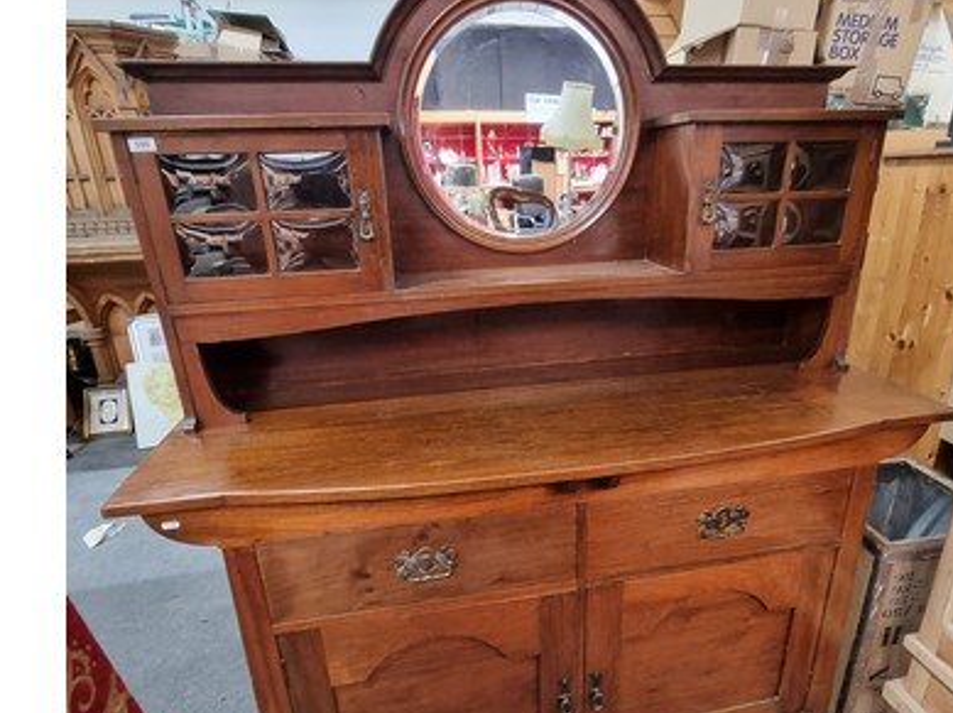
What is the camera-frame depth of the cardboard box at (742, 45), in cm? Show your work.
Edge pixels: (669, 51), (816, 51)
True size across the view: about 31.6 cm
Apparent size = 816 - 669 = 147 px
Focal length: about 560 px
Depth = focal length * true size / apparent size = 560 * 31.6 / 147 = 120.4 cm
